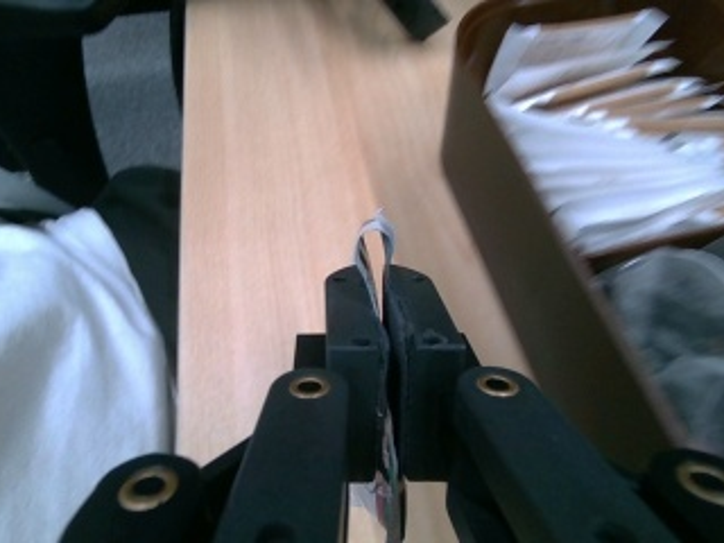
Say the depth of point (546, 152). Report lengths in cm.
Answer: 17.4 centimetres
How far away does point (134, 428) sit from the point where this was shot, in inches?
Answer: 7.4 inches
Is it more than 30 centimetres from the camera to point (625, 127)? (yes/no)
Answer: No
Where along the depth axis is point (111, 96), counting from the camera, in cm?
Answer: 126.4 centimetres
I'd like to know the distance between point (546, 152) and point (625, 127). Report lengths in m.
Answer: 0.042 metres
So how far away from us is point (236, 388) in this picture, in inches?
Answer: 7.2 inches
